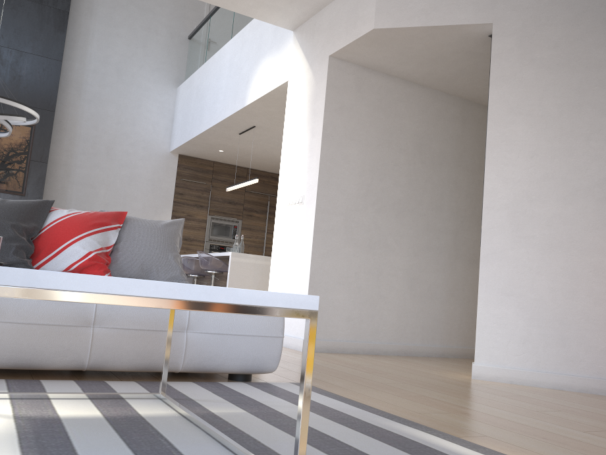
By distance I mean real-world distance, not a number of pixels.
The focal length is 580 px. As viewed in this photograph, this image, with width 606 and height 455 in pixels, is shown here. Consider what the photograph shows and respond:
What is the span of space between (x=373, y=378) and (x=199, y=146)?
5.91 meters

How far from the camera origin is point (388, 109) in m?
5.29

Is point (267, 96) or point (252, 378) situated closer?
point (252, 378)

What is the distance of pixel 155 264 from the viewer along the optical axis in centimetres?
327

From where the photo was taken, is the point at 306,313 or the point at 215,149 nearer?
the point at 306,313

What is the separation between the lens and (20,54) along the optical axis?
793 cm

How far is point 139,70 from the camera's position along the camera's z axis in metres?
9.05

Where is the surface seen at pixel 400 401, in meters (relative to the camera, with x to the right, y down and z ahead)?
(0.45, 0.81, 2.71)

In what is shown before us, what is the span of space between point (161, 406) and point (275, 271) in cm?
331

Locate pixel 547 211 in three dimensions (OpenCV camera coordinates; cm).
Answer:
(164, -11, 393)

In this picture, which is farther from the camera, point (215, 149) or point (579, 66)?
point (215, 149)

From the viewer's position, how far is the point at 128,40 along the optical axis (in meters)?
8.98

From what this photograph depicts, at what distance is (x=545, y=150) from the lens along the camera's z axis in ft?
13.1

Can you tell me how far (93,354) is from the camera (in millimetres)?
2453

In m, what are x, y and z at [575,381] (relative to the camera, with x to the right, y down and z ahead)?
(1.73, 0.98, 3.73)

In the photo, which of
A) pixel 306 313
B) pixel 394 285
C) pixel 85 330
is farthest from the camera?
pixel 394 285

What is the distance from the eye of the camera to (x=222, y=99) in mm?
7286

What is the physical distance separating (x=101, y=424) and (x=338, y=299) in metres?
3.32

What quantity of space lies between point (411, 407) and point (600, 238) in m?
2.03

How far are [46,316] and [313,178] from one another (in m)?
2.94

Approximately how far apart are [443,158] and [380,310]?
5.24ft

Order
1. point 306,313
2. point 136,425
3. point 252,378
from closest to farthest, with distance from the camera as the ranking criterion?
point 306,313, point 136,425, point 252,378

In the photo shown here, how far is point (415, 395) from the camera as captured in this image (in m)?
2.95
